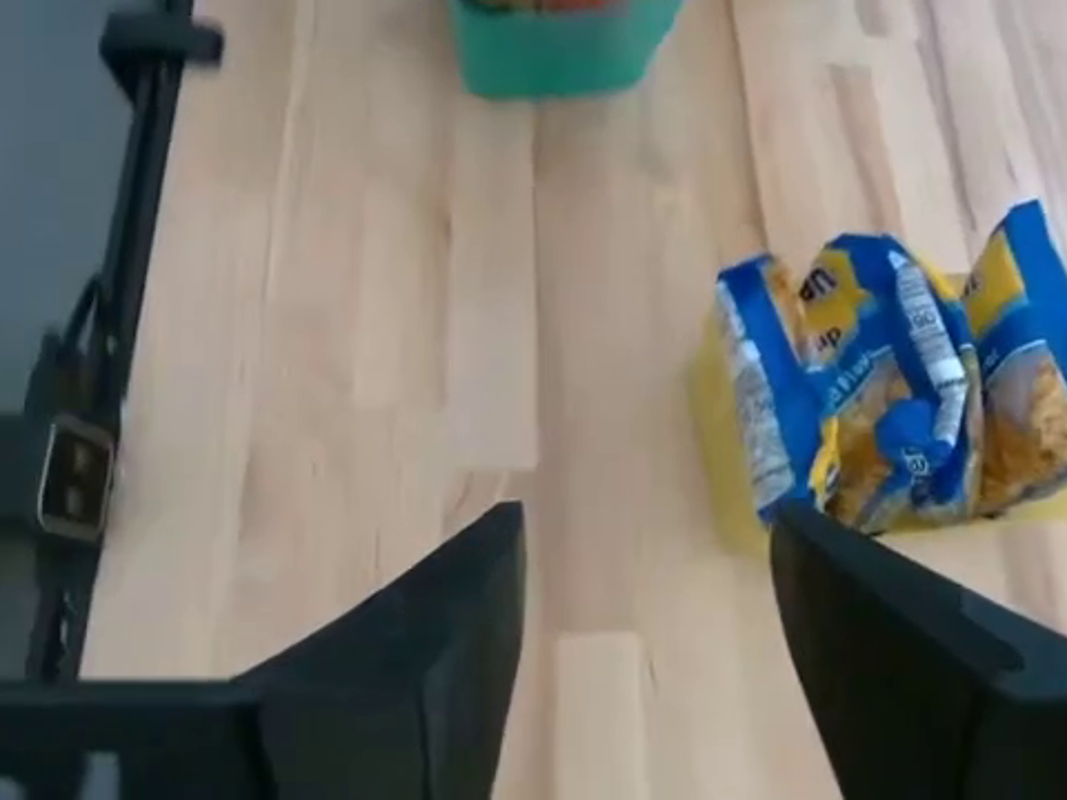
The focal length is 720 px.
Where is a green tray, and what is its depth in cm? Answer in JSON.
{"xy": [565, 54], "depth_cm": 40.1}
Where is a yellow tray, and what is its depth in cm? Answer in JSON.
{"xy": [710, 412], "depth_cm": 35.6}
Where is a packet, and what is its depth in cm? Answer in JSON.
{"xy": [1061, 425], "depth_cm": 28.7}
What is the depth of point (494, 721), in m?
0.08
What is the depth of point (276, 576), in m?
0.33
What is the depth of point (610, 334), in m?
0.39
